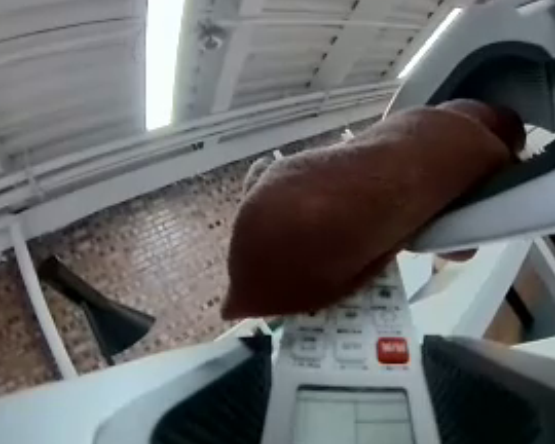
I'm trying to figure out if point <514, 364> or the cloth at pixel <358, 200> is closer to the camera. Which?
point <514, 364>
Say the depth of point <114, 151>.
roughly 2419mm
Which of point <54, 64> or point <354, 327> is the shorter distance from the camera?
point <354, 327>
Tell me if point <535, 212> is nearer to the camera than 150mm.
yes
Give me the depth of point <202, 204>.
roughly 2913mm
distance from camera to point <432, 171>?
roughly 86mm
